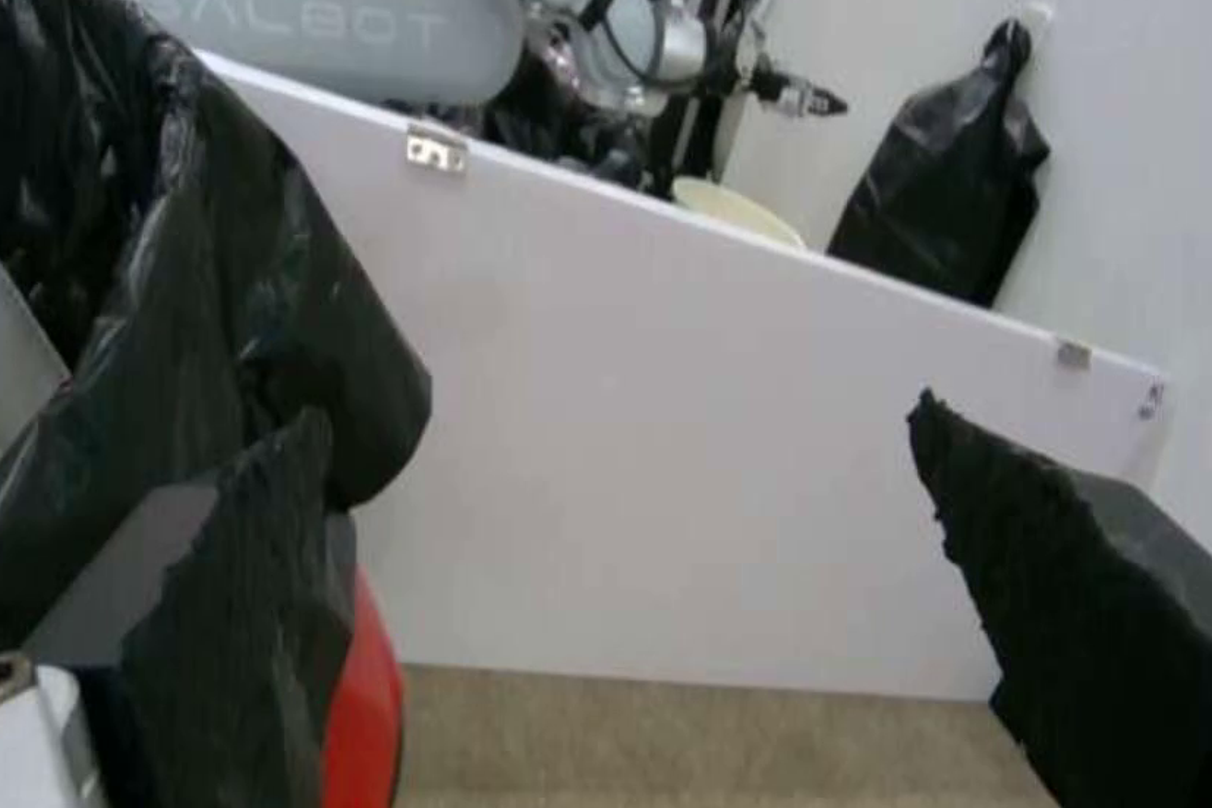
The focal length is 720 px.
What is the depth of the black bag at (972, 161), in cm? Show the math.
Real size ≈ 24.2 cm
Edges: (892, 123), (1035, 191)
Size in pixels = √((1035 - 892)² + (191 - 123)²) = 158 px
Distance from the camera = focal length · real size / size in pixels = 720 · 24.2 / 158 = 110.3 cm
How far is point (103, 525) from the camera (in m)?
0.15
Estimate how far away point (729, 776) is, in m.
0.74
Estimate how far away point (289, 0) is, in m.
0.76
